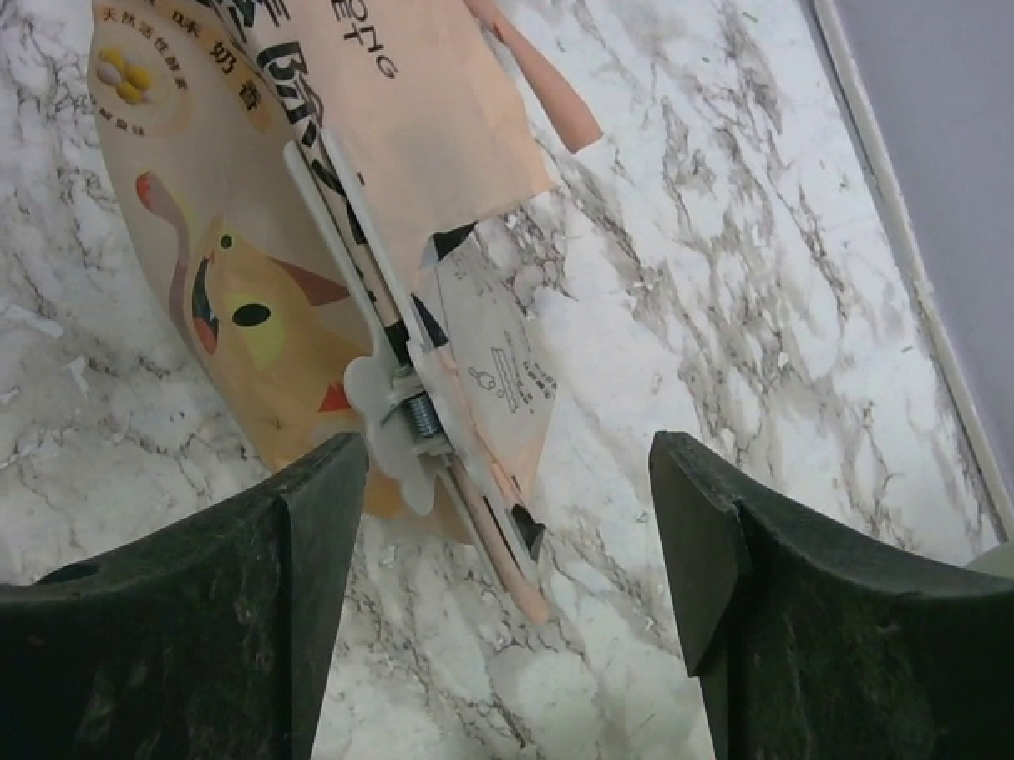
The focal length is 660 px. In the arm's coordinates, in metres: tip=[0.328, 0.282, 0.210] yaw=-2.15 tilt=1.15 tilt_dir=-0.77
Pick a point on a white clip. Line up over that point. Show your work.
White clip: pixel (393, 415)
Going straight down, the gripper lands at: (463, 454)
Gap right in the image ≈ -0.020 m
Gap up in the image ≈ 0.009 m
Image right, in the arm's axes = (cos(yaw), sin(yaw)) = (cos(-2.15), sin(-2.15)) = (-0.547, -0.837)
Image up, in the arm's axes = (-sin(yaw), cos(yaw)) = (0.837, -0.547)
Move = gap right * image right + gap up * image up = -0.020 * (-0.547, -0.837) + 0.009 * (0.837, -0.547) = (0.018, 0.012) m
Goal = tip + move = (0.328, 0.282) + (0.018, 0.012) = (0.346, 0.294) m
Length of the move = sqrt(0.018^2 + 0.012^2) = 0.022 m
Lined up before the move (within 0.02 m)? 0.022 >= 0.02, so no
